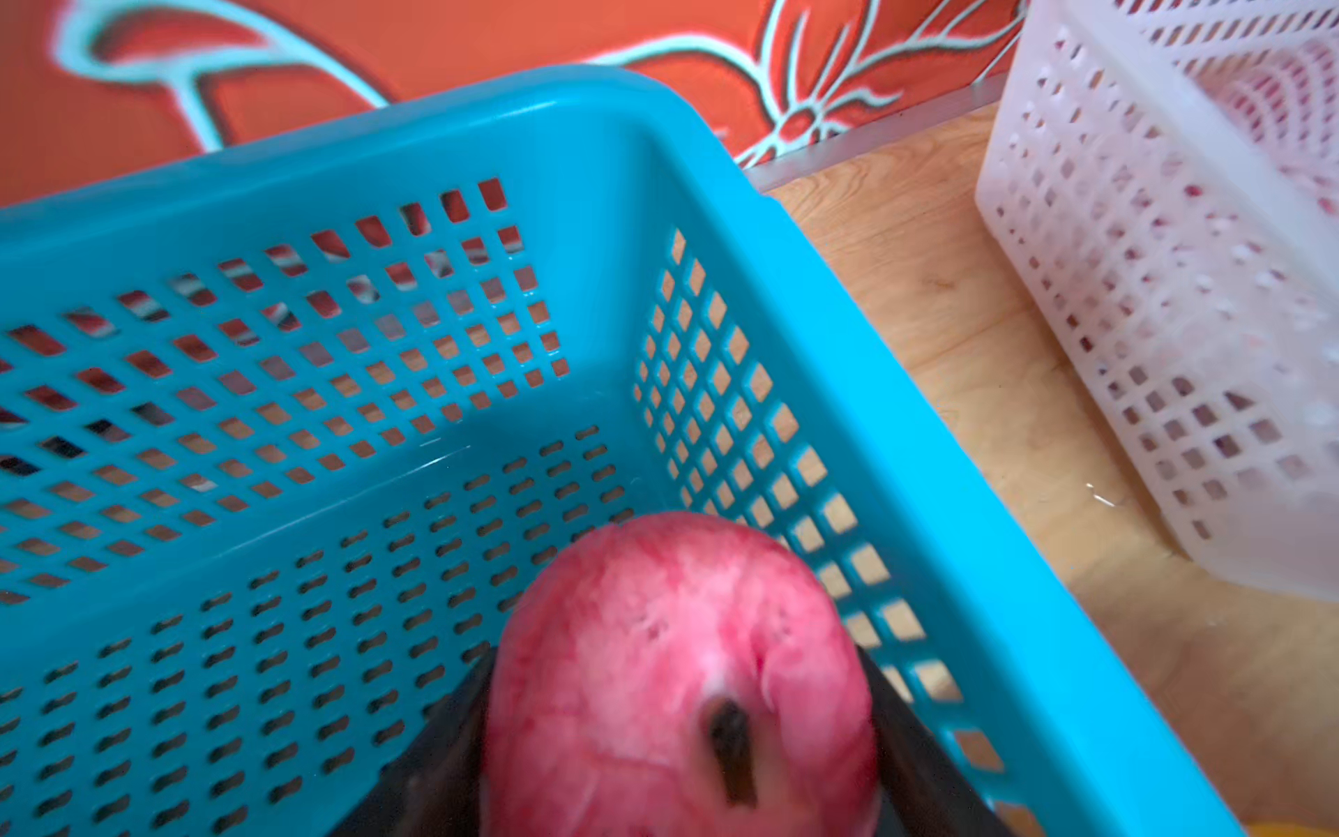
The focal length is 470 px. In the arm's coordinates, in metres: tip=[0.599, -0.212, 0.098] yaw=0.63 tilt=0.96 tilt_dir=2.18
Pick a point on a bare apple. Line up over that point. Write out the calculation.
Bare apple: at (681, 651)
Where the gripper would land: (678, 669)
Offset right in the picture ≈ 0.000 m
Offset up in the picture ≈ 0.001 m
Picture right, in the arm's axes = (cos(yaw), sin(yaw)) = (cos(0.63), sin(0.63)) = (0.808, 0.589)
Picture up, in the arm's axes = (-sin(yaw), cos(yaw)) = (-0.589, 0.808)
Move = offset right · picture right + offset up · picture up = 0.000 · (0.808, 0.589) + 0.001 · (-0.589, 0.808) = (-0.001, 0.001) m
Goal = tip + move = (0.599, -0.212) + (-0.001, 0.001) = (0.598, -0.211) m
Distance to move = √((-0.001)² + 0.001²) = 0.001 m
Already lined up (within 0.02 m)? 0.001 < 0.02, so yes
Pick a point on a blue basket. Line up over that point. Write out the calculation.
Blue basket: at (434, 129)
Where the gripper would land: (678, 669)
Offset right in the picture ≈ -0.058 m
Offset up in the picture ≈ 0.107 m
Picture right, in the arm's axes = (cos(yaw), sin(yaw)) = (cos(0.63), sin(0.63)) = (0.808, 0.589)
Picture up, in the arm's axes = (-sin(yaw), cos(yaw)) = (-0.589, 0.808)
Move = offset right · picture right + offset up · picture up = -0.058 · (0.808, 0.589) + 0.107 · (-0.589, 0.808) = (-0.110, 0.052) m
Goal = tip + move = (0.599, -0.212) + (-0.110, 0.052) = (0.489, -0.160) m
Distance to move = √((-0.110)² + 0.052²) = 0.122 m
Already lined up (within 0.02 m)? 0.122 ≥ 0.02, so no
